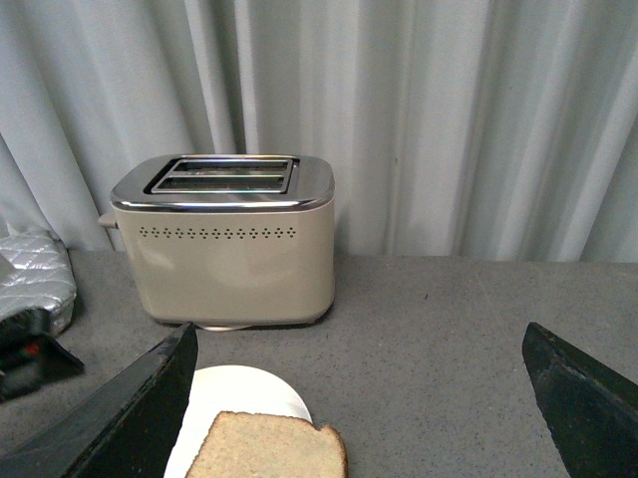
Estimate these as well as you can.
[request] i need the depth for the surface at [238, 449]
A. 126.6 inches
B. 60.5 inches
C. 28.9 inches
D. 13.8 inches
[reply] D
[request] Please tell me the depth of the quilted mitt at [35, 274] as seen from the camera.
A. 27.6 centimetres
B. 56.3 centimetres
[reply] B
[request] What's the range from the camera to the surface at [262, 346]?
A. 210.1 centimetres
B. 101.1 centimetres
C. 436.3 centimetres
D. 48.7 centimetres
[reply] D
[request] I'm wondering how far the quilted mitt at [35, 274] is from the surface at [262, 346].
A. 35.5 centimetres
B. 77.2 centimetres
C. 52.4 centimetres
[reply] A
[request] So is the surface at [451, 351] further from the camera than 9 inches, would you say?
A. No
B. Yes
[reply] B
